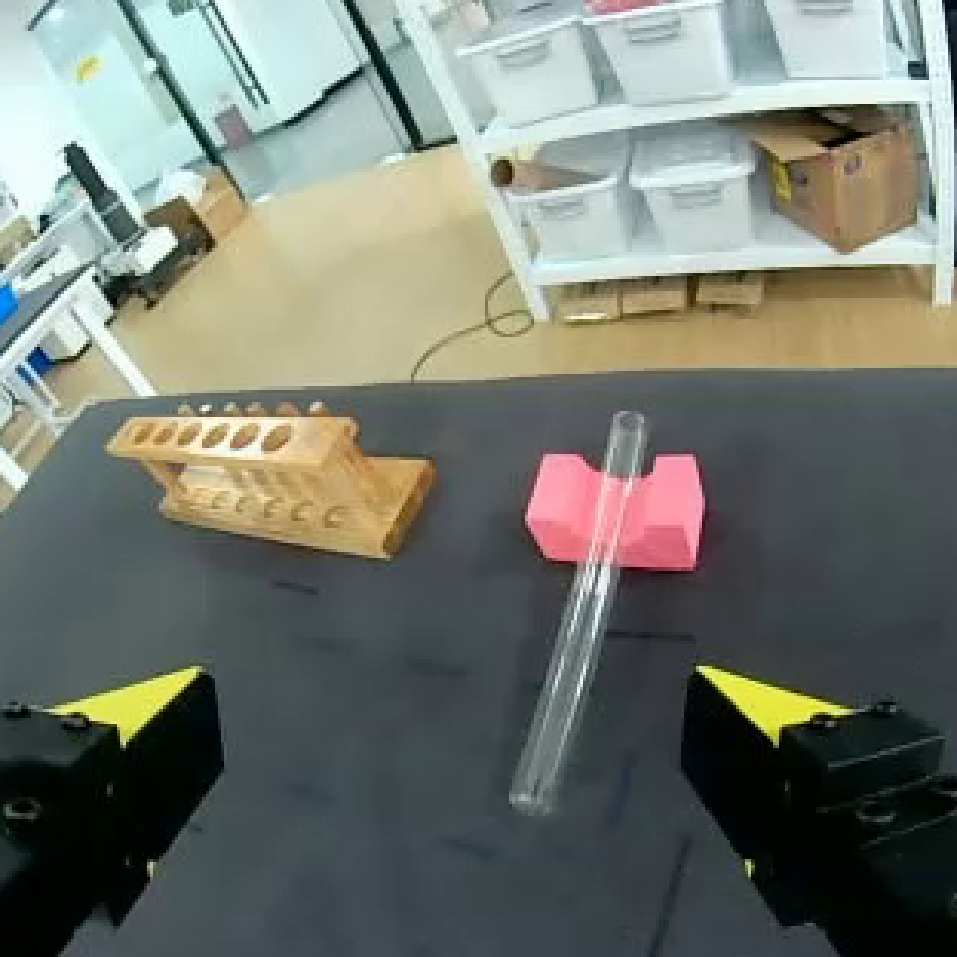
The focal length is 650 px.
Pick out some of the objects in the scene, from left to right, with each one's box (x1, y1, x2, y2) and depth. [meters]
wooden test tube rack: [107, 402, 432, 558]; 0.391 m
brown cardboard box: [141, 169, 248, 242]; 3.809 m
white plastic bin: [457, 3, 598, 123]; 1.258 m
white plastic bin: [503, 135, 638, 261]; 1.563 m
pink block: [525, 454, 705, 571]; 0.280 m
brown cardboard box: [620, 276, 690, 316]; 1.666 m
white plastic bin: [629, 123, 755, 252]; 1.353 m
brown cardboard box: [693, 270, 764, 310]; 1.565 m
brown cardboard box: [742, 107, 917, 252]; 1.172 m

